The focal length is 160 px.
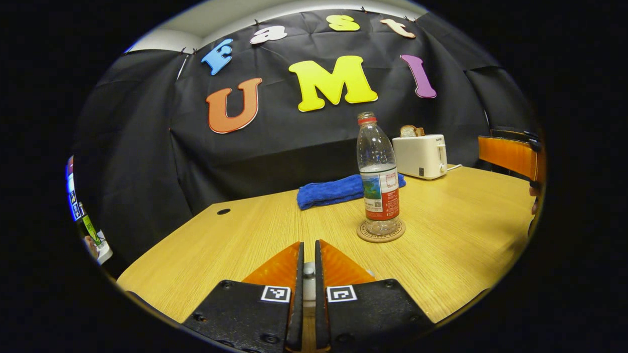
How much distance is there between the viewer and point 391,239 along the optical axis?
8.40 inches

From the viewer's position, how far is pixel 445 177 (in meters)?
0.418

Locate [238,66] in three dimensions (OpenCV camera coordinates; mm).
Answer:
(-390, -657, 580)

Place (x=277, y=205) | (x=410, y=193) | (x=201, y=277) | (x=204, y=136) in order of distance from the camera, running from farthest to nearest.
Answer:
1. (x=204, y=136)
2. (x=277, y=205)
3. (x=410, y=193)
4. (x=201, y=277)

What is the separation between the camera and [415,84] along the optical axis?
50.8 centimetres

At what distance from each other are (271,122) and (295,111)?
4.27 inches

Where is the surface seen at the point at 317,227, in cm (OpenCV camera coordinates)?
(0.8, 11.8, 31.4)

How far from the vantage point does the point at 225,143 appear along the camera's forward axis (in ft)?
1.988

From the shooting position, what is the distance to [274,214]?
0.421m

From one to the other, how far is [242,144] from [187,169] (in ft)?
1.170

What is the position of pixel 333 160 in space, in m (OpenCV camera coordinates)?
(0.076, -0.071, 0.624)

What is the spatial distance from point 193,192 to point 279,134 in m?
0.548

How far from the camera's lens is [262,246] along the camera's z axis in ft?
0.861

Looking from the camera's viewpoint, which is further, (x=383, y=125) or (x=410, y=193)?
(x=383, y=125)

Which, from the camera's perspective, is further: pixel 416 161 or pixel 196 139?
pixel 196 139

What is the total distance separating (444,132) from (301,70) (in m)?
0.749

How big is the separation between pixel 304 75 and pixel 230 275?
2.546 feet

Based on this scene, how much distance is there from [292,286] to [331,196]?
0.356m

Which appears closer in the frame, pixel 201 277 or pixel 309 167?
pixel 201 277

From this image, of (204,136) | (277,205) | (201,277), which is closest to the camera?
(201,277)

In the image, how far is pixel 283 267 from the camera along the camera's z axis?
0.322 ft

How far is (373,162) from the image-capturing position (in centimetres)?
20.8

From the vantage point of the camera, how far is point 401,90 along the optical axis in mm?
533
